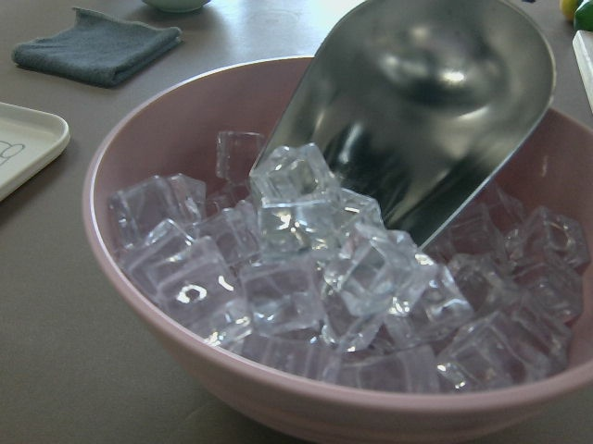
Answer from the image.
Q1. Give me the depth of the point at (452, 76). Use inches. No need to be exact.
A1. 8 inches.

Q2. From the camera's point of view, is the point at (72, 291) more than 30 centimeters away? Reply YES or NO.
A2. NO.

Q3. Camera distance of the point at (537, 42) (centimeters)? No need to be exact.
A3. 18 centimeters.

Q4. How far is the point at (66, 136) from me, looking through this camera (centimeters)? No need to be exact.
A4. 32 centimeters.

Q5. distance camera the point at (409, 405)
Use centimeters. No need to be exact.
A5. 9 centimeters.

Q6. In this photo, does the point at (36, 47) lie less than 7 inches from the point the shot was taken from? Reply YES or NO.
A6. NO.

